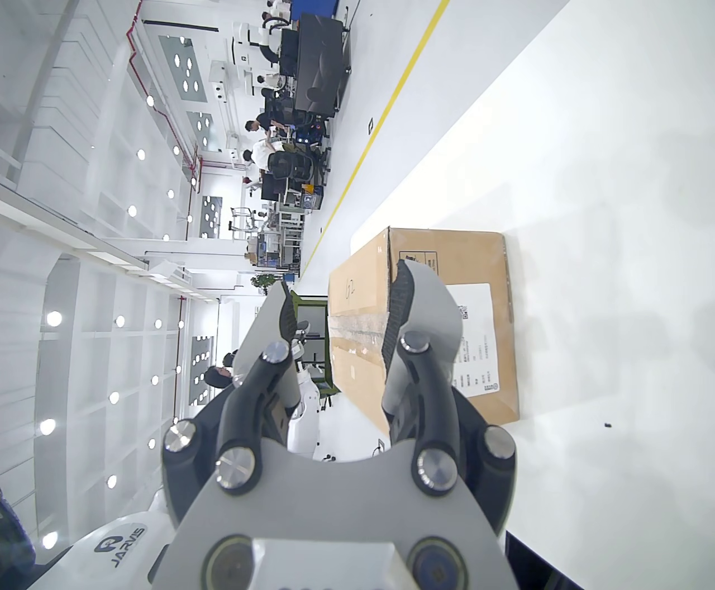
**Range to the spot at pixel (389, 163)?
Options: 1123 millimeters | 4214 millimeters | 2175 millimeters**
2175 millimeters

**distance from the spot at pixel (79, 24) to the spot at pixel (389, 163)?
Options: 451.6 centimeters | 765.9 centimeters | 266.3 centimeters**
451.6 centimeters

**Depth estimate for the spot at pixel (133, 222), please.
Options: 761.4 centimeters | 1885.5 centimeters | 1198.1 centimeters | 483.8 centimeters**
483.8 centimeters

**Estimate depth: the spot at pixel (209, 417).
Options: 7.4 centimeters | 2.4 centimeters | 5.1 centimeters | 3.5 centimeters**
7.4 centimeters

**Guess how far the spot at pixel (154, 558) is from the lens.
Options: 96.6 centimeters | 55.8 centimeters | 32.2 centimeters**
32.2 centimeters

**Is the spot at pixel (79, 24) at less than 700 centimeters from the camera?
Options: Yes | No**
Yes

